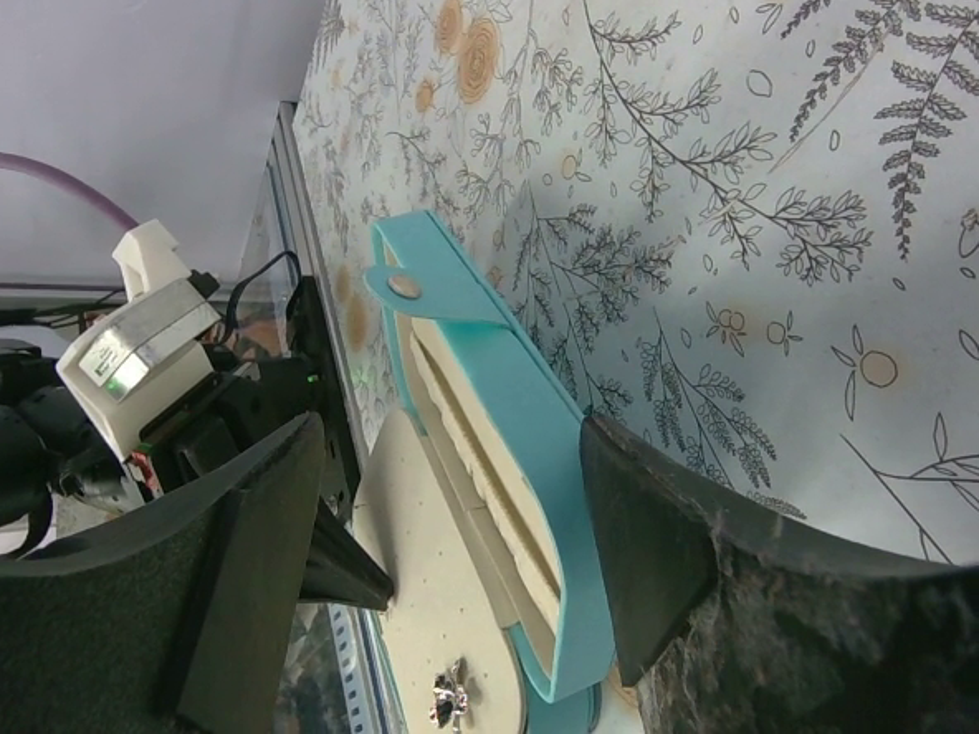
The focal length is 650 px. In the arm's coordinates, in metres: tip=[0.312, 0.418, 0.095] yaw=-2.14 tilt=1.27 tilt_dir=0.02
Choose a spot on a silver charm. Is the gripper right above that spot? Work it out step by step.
Silver charm: pixel (452, 700)
Spot straight below the gripper: (709, 413)
Offset right in the image ≈ -0.091 m
Offset up in the image ≈ -0.113 m
Image right, in the arm's axes = (cos(yaw), sin(yaw)) = (cos(-2.14), sin(-2.14)) = (-0.539, -0.842)
Image up, in the arm's axes = (-sin(yaw), cos(yaw)) = (0.842, -0.539)
Move = offset right × image right + offset up × image up = -0.091 × (-0.539, -0.842) + (-0.113) × (0.842, -0.539) = (-0.046, 0.138) m
New position = tip + move = (0.312, 0.418) + (-0.046, 0.138) = (0.266, 0.556) m
Length of the move = √((-0.046)² + 0.138²) = 0.145 m
Lined up (within 0.02 m)? 0.145 ≥ 0.02, so no
